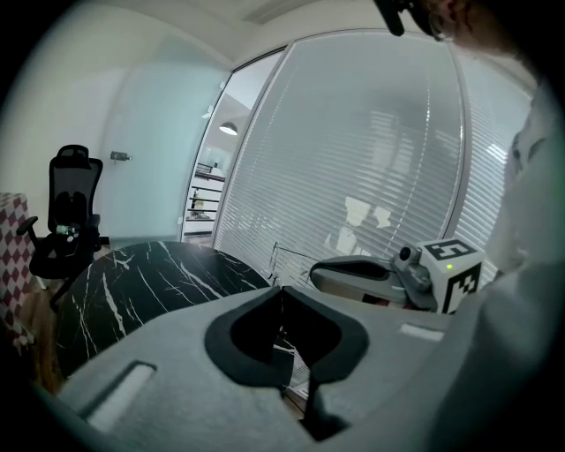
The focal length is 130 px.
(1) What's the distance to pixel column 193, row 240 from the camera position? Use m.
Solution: 1.93
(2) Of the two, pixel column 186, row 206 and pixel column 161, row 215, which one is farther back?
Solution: pixel column 186, row 206
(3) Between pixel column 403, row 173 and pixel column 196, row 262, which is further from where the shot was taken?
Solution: pixel column 196, row 262
